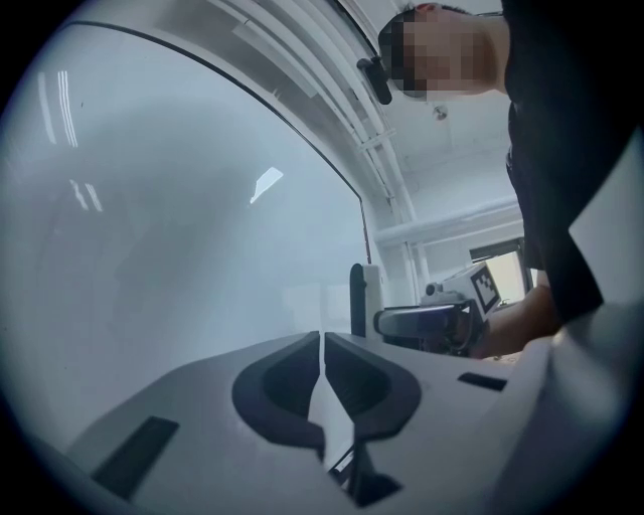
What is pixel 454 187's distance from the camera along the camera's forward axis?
5.581 feet

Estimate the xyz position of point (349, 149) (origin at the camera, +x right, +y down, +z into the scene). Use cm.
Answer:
(40.0, -159.6, 194.7)

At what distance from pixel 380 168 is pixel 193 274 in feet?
6.81

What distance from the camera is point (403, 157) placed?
2.06m

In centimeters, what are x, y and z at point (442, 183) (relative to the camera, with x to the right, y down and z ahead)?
(180.1, -111.4, 180.5)

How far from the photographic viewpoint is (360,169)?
218.2 centimetres

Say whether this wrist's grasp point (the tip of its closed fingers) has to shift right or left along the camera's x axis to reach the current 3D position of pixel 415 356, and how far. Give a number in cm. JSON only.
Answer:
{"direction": "right", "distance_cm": 3.7}

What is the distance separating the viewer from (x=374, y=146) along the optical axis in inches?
58.89

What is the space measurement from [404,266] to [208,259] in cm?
226.0

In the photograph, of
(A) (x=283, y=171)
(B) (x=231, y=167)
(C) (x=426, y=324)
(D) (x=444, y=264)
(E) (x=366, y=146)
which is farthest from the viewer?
(D) (x=444, y=264)

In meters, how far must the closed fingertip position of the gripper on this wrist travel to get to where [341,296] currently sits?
0.26

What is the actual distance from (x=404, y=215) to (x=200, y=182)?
2282mm

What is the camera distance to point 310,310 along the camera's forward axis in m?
0.27

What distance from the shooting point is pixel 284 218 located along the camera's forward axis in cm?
26.3

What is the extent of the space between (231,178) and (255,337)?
0.744 feet

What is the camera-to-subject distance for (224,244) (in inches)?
6.68

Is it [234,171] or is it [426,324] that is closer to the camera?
[426,324]

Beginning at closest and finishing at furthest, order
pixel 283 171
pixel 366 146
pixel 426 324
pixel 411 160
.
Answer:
pixel 426 324, pixel 283 171, pixel 366 146, pixel 411 160

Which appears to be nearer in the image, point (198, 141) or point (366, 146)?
point (198, 141)

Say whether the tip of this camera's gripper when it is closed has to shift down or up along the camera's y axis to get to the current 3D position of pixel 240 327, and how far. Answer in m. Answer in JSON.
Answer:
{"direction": "down", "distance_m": 0.032}

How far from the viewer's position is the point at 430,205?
1.84m

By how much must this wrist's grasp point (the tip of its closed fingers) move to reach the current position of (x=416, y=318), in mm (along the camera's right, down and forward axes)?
(88, 10, 26)

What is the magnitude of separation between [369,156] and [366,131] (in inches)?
11.70

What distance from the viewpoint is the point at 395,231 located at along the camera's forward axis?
1741 millimetres

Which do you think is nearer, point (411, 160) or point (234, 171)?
point (234, 171)

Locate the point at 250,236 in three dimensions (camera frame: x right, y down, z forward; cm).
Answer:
(-10.2, -2.9, 20.1)

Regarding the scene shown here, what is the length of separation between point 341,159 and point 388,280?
1716mm
